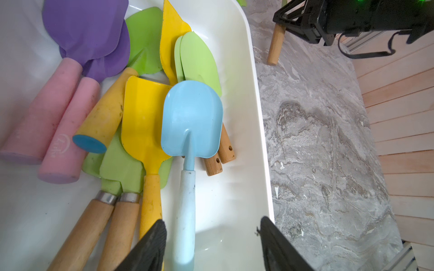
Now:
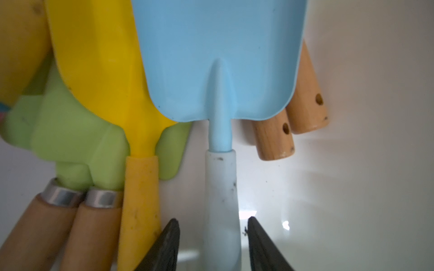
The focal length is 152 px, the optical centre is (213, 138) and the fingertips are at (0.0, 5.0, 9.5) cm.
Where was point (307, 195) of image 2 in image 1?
[230, 195]
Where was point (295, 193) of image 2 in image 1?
[225, 195]
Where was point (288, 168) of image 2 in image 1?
[221, 182]
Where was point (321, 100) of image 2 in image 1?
[231, 148]
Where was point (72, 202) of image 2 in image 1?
[112, 201]
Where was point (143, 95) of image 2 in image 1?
[153, 145]
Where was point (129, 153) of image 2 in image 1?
[145, 174]
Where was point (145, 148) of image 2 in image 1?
[154, 170]
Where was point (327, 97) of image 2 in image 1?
[233, 147]
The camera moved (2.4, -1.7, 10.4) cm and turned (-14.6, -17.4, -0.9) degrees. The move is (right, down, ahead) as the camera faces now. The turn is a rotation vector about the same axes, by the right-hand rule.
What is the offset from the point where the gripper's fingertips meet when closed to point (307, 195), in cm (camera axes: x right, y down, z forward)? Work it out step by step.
In image 1: (230, 195)
Lens distortion: small, but non-square pixels can throw off triangulation
Depth by eye: about 10.9 cm
Right of the camera: about 6.7 cm
Down from the camera: about 3.8 cm
From the fingertips = (right, down, depth) - fingertips = (6.7, 3.8, 10.9) - (0.0, 5.0, 9.5) = (6.7, -1.2, 1.4) cm
If I closed now, would that point be between the fingertips? no
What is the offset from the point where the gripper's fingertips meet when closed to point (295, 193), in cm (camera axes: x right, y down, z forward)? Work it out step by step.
In image 1: (225, 195)
Lens distortion: small, but non-square pixels can throw off triangulation
Depth by eye: about 11.4 cm
Right of the camera: about 6.2 cm
Down from the camera: about 3.9 cm
From the fingertips = (right, down, depth) - fingertips = (6.2, 3.9, 11.4) - (0.0, 5.0, 9.5) = (6.2, -1.1, 1.9) cm
If I closed now, would that point be between the fingertips? no
